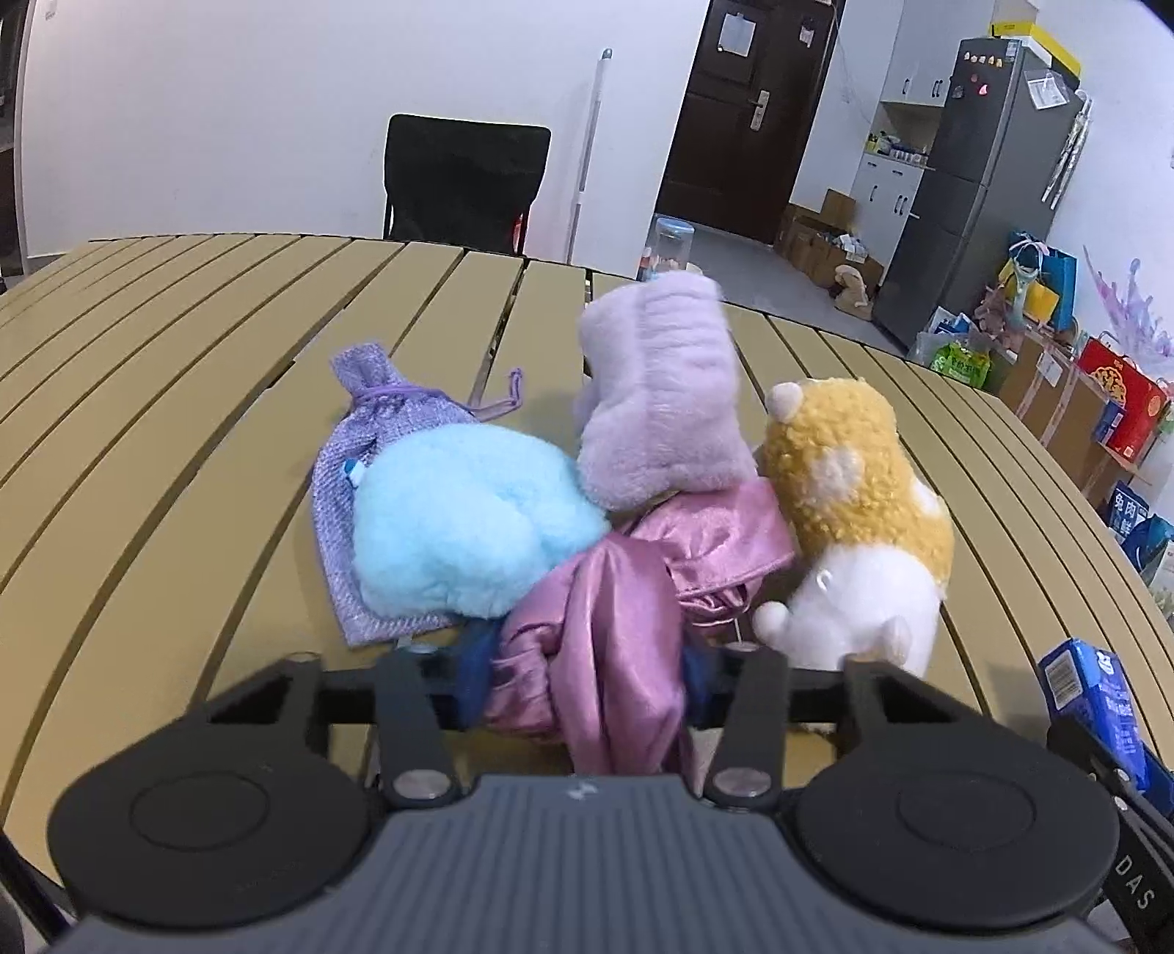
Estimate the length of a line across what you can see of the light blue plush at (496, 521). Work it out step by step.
True size ≈ 7.7 cm
Edge pixels: (354, 521), (606, 521)
Apparent size = 606 - 354 = 252 px
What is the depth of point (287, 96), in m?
1.200
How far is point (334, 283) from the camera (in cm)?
37.7
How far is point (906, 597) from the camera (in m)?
0.146
